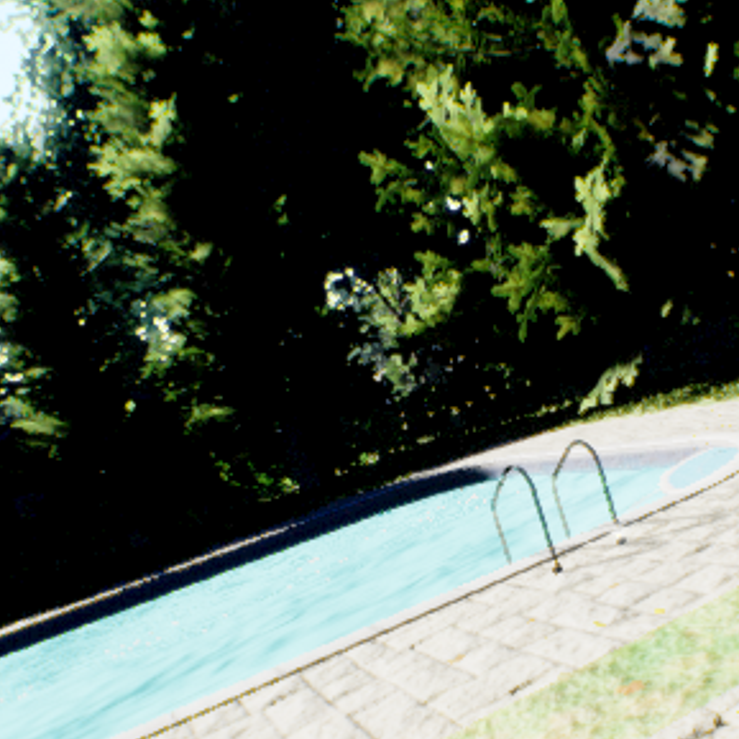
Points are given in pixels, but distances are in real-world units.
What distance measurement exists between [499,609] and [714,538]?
1760 mm

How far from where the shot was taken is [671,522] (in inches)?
269

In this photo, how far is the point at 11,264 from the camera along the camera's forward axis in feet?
75.7

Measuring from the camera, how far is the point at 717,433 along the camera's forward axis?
10.5m

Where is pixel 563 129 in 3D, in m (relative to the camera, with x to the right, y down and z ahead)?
(4.09, -4.73, 17.44)

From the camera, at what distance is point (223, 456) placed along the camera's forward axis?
80.0ft

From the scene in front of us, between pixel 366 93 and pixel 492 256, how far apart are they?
21.1ft

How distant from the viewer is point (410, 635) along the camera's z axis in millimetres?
6121

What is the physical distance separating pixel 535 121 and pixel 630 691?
15.0 m

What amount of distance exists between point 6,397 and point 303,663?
18509 mm

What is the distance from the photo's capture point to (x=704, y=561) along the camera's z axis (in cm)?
546

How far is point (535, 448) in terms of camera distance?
16.2 m

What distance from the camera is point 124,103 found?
2536 cm

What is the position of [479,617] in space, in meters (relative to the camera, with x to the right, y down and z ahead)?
(0.85, 1.91, 5.97)

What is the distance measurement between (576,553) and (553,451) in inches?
305

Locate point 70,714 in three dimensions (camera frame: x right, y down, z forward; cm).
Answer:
(-534, 632, 1464)

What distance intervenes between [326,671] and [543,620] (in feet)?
5.63

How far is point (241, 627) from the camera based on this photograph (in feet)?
51.7
